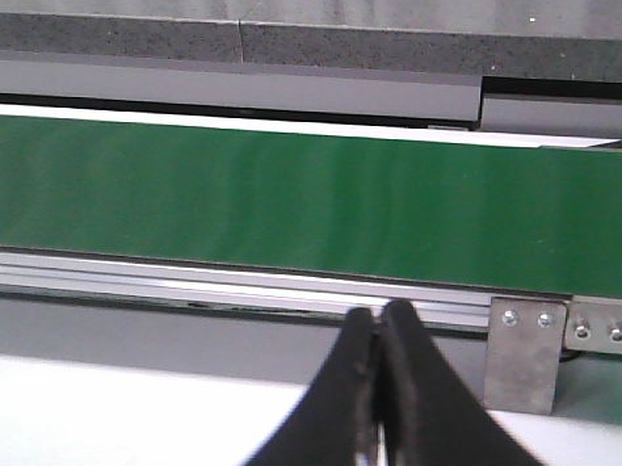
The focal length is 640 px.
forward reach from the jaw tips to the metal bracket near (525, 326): 6 in
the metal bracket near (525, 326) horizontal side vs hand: right
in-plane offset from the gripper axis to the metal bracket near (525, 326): right: 3 in and down: 4 in
